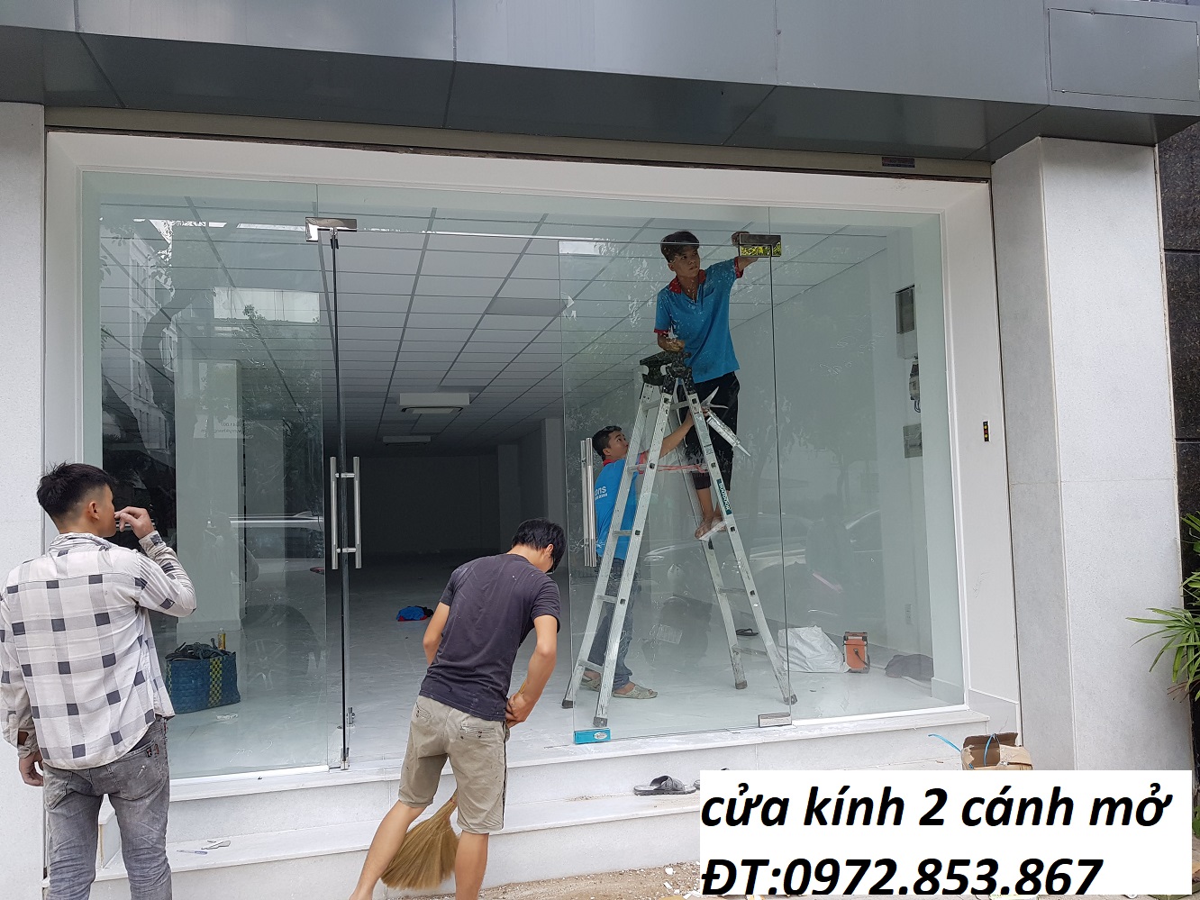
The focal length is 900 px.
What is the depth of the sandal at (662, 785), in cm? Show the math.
Edge pixels: (633, 788), (699, 785)
Actual span ≈ 28.2 cm
Apparent span = sqrt((699 - 633)^2 + (788 - 785)^2) = 66 px
Distance from the camera = focal length * actual span / apparent span = 900 * 28.2 / 66 = 384.5 cm
